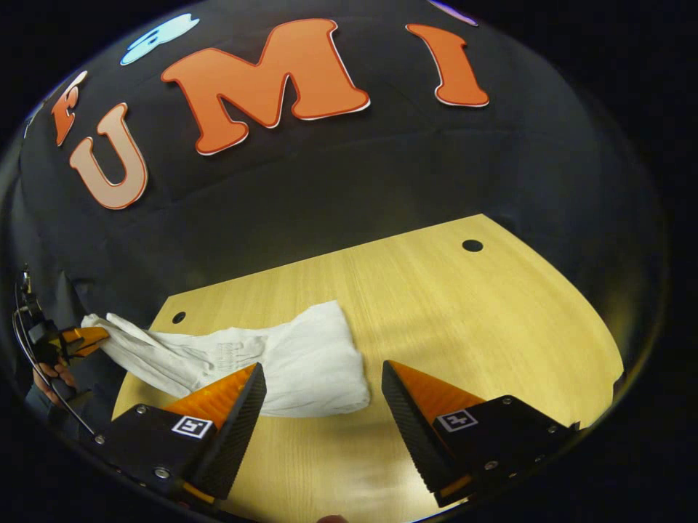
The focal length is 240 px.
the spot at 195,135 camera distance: 13 inches
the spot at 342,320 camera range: 14 inches
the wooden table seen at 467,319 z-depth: 14 inches
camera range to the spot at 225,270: 25 inches
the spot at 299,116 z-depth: 14 inches
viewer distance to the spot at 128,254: 20 inches
